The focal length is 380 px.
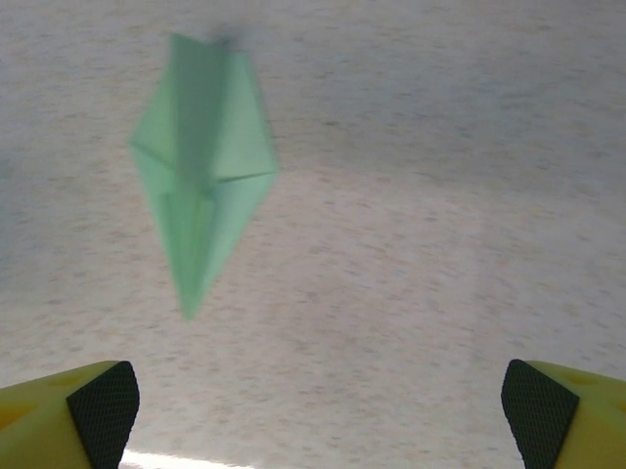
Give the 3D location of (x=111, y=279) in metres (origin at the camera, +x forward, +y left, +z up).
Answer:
(0.281, 0.149, -0.031)

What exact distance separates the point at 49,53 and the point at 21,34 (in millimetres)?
29

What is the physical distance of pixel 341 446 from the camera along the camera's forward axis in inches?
10.30

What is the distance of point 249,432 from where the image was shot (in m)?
0.265

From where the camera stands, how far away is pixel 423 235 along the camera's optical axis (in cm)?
27.8

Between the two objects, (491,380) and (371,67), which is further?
(371,67)

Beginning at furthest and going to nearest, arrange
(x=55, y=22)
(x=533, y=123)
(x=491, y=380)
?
(x=55, y=22) → (x=533, y=123) → (x=491, y=380)

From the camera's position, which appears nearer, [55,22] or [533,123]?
[533,123]

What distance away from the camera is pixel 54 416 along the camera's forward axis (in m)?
0.066

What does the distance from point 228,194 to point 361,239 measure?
0.104 meters

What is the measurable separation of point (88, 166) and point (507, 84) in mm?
327

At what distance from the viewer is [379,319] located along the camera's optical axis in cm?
27.1

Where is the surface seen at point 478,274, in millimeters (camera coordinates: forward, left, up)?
(273, -118, -26)

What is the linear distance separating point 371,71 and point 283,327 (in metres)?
0.204

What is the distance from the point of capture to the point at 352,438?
26.2cm

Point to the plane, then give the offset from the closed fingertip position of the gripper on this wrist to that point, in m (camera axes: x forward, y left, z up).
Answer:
[202, 205], offset (0.192, 0.084, 0.059)

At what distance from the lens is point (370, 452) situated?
0.261 meters

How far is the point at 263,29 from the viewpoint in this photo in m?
0.301
